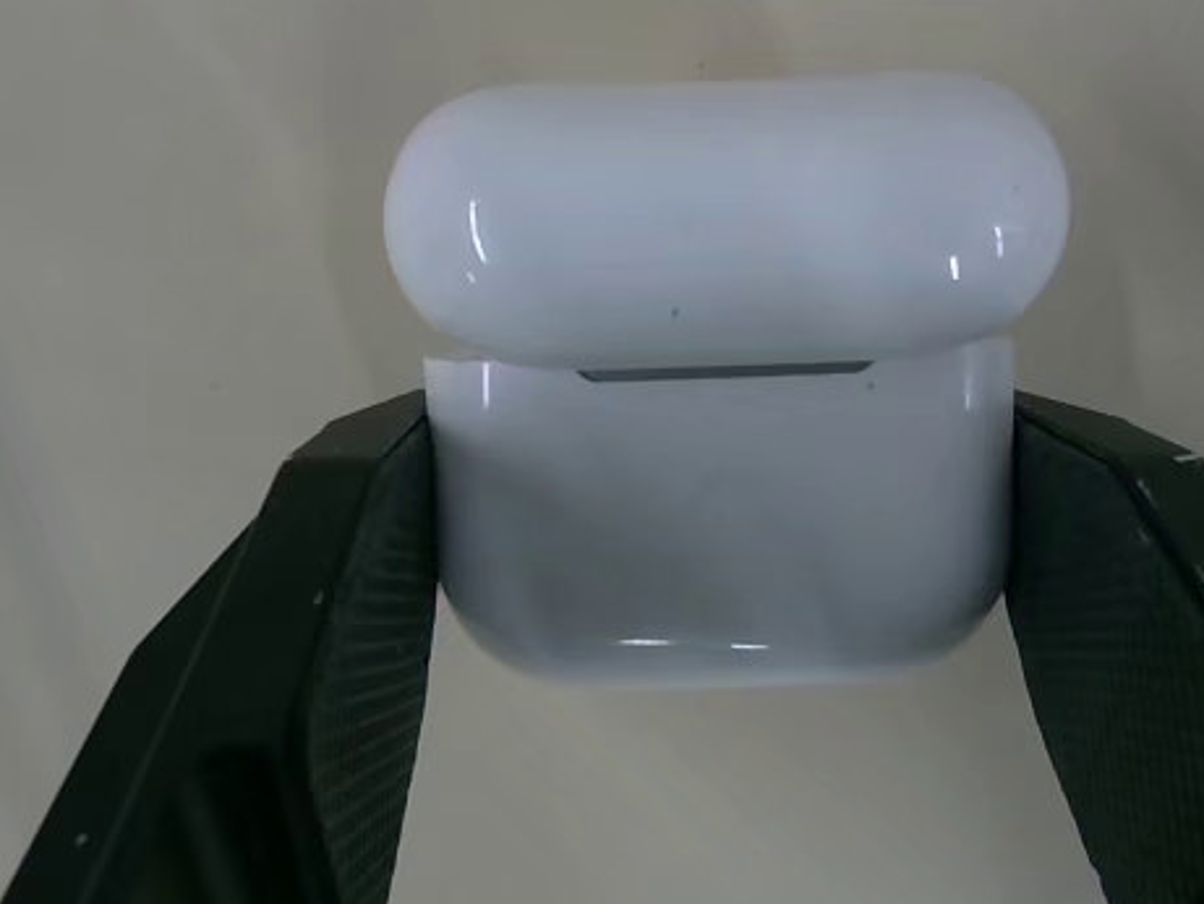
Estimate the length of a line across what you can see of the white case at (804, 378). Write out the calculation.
Real span ≈ 4.9 cm
Endpoints: (426, 391), (1014, 371)
Span in pixels = √((1014 - 426)² + (391 - 371)²) = 588 px
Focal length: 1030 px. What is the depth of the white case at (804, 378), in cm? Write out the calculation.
Distance = focal length × real span / span in pixels = 1030 × 4.9 / 588 = 8.6 cm
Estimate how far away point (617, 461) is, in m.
0.083
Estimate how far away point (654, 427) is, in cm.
8.2
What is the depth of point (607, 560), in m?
0.085
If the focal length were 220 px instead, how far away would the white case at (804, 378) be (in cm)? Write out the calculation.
Distance = focal length × real span / span in pixels = 220 × 4.9 / 588 = 1.8 cm
